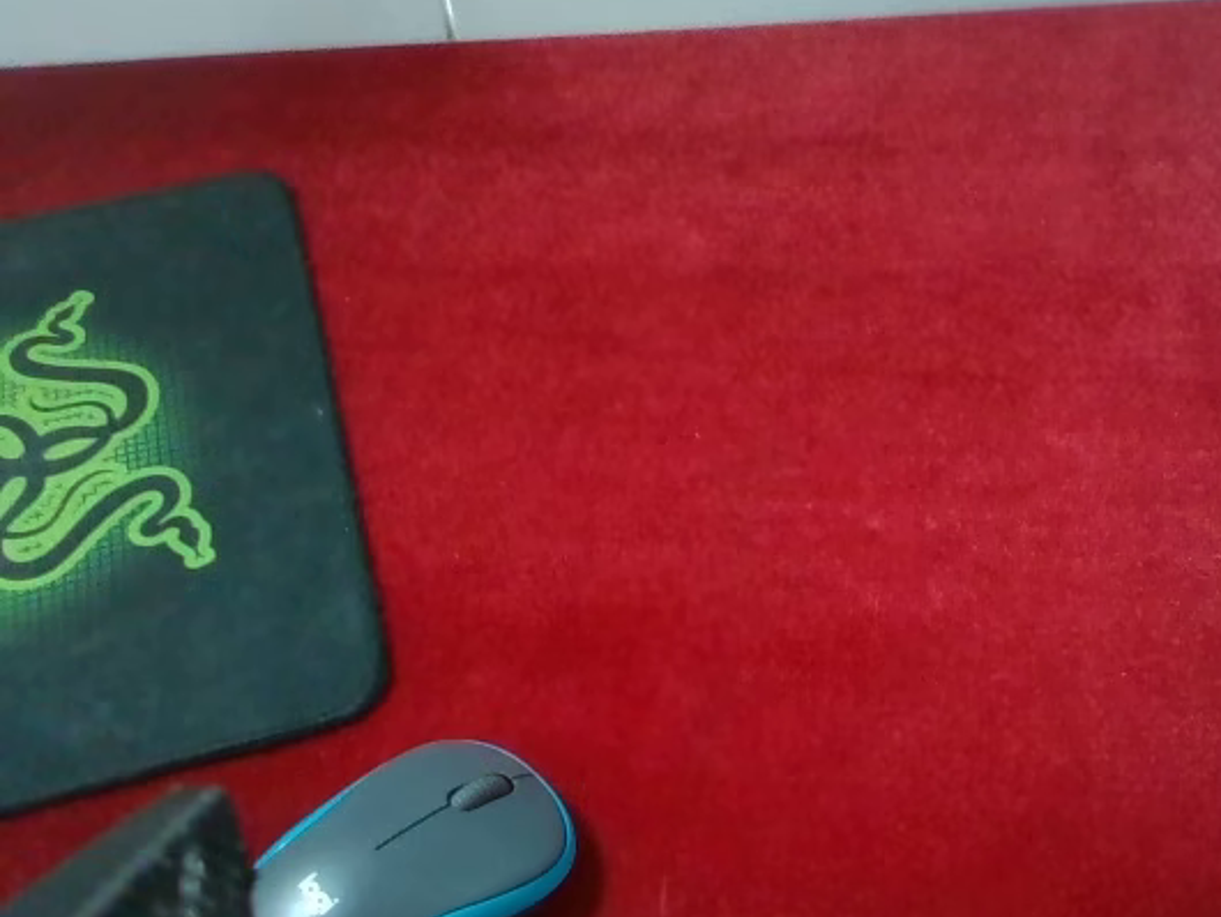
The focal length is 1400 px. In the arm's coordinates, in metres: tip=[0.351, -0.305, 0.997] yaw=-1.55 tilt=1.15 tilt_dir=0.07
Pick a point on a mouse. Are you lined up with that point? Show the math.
Mouse: at (422, 862)
Spot straight below the gripper: below the image
Gap right in the image ≈ -0.093 m
Gap up in the image ≈ 0.118 m
Image right, in the arm's axes = (cos(yaw), sin(yaw)) = (cos(-1.55), sin(-1.55)) = (0.021, -1.000)
Image up, in the arm's axes = (-sin(yaw), cos(yaw)) = (1.000, 0.021)
Move = gap right × image right + gap up × image up = -0.093 × (0.021, -1.000) + 0.118 × (1.000, 0.021) = (0.116, 0.095) m
Target = tip + move = (0.351, -0.305) + (0.116, 0.095) = (0.467, -0.210) m
Distance to move = √(0.116² + 0.095²) = 0.150 m
Lined up (within 0.02 m)? 0.150 ≥ 0.02, so no
